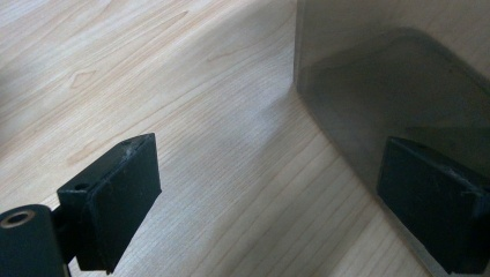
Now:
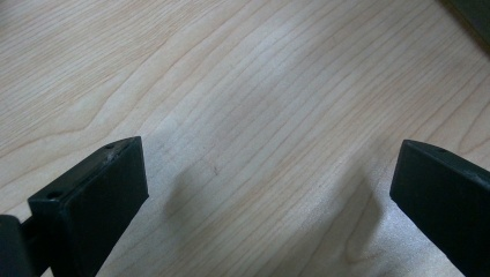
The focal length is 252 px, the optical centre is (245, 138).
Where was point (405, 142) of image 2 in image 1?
on the gripper
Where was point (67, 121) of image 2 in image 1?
out of view
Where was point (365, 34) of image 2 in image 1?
out of view
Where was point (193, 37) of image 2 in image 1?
out of view
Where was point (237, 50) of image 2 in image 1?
out of view
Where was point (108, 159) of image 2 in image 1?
on the gripper
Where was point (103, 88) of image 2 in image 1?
out of view
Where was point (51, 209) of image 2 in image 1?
on the gripper
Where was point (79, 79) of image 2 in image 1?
out of view
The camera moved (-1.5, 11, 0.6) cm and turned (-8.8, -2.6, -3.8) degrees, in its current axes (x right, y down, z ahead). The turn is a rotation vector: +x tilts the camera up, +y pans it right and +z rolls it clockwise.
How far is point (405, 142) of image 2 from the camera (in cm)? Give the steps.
Same point in image 1: it moves with the camera, so can't triangulate
Estimated depth ≈ 8.1 cm
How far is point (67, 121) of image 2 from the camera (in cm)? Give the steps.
Same point in image 1: out of view, so can't triangulate
Estimated depth ≈ 12.0 cm
